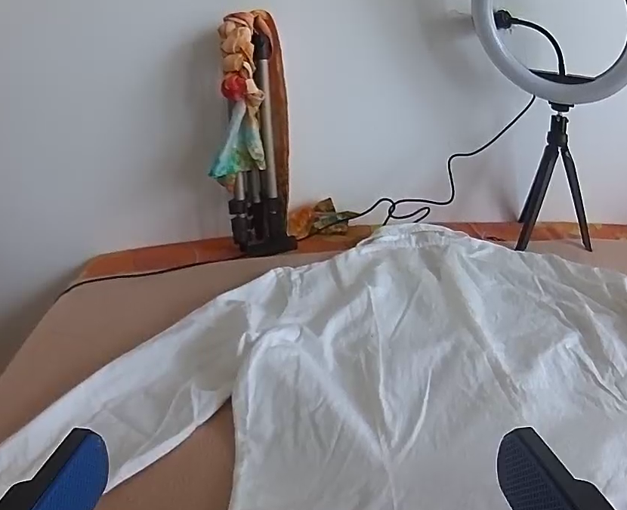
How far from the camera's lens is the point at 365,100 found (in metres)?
0.617

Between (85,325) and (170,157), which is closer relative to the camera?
(85,325)

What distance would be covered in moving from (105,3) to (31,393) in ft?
1.691

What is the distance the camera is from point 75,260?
2.287 feet

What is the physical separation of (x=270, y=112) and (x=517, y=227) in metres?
0.410

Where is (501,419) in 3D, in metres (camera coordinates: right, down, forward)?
(0.140, 0.119, 0.309)

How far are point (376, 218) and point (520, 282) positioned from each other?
251mm

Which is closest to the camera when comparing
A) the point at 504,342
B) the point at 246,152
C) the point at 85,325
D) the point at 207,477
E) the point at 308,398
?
the point at 207,477

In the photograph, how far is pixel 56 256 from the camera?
0.693 m

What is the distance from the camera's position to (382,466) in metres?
0.281

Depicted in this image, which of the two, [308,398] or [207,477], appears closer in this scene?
[207,477]

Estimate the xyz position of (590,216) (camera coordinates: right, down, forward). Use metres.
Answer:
(0.469, -0.074, 0.689)

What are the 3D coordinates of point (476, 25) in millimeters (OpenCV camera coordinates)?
(205, -294, 513)

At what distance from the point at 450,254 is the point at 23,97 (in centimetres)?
65.6

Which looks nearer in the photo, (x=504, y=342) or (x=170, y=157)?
(x=504, y=342)

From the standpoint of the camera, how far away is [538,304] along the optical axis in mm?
455

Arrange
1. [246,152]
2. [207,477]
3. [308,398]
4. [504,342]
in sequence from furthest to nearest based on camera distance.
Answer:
[246,152]
[504,342]
[308,398]
[207,477]

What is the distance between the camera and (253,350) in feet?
1.222

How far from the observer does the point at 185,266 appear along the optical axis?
609mm

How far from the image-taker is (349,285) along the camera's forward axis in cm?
50.1

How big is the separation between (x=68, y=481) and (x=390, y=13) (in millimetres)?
632

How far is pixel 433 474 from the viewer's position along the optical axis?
271 millimetres

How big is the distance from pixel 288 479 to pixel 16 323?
71.4cm
